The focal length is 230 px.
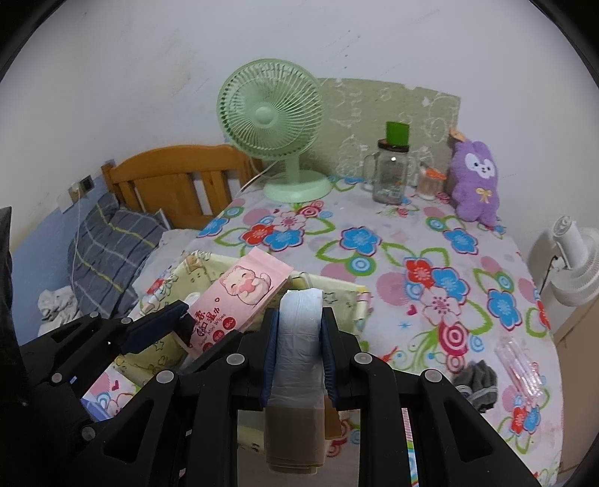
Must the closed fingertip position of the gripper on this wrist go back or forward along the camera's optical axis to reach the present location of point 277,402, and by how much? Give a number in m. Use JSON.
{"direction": "back", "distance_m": 0.040}

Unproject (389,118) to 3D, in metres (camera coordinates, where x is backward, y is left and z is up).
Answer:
(-0.477, -0.234, 0.353)

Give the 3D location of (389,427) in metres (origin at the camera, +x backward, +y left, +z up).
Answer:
(-0.046, -0.024, -0.046)

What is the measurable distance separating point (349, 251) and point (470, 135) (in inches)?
18.92

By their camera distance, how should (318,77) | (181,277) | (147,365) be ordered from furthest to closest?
(318,77), (181,277), (147,365)

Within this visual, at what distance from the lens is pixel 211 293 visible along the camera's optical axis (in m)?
0.150

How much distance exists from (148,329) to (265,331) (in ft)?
0.266

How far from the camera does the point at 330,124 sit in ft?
1.770

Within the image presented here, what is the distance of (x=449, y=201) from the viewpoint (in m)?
0.497

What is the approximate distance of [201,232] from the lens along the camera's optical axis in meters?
0.458

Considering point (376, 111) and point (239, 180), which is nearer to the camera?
point (376, 111)

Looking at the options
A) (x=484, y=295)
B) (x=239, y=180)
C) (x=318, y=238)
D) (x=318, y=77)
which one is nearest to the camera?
(x=484, y=295)

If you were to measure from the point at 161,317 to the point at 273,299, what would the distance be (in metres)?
0.078

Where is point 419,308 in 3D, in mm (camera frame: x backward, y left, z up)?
(-279, -168, -71)

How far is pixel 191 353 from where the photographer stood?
5.14 inches

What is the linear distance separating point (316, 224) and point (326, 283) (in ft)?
0.850

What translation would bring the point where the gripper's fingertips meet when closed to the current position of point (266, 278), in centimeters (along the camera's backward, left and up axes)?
(-2.8, 2.3, 2.2)

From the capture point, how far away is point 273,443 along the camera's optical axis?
8.2 cm

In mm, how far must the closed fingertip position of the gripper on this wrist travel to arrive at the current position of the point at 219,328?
51

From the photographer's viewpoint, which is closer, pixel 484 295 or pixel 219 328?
pixel 219 328

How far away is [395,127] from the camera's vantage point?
1.271 feet

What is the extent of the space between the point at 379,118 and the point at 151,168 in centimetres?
85.5

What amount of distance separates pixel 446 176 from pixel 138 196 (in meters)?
1.264

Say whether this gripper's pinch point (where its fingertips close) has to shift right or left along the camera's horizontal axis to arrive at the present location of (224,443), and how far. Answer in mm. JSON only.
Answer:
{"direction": "left", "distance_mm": 20}

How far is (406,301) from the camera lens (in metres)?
0.292

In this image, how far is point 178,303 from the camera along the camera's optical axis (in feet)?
0.465
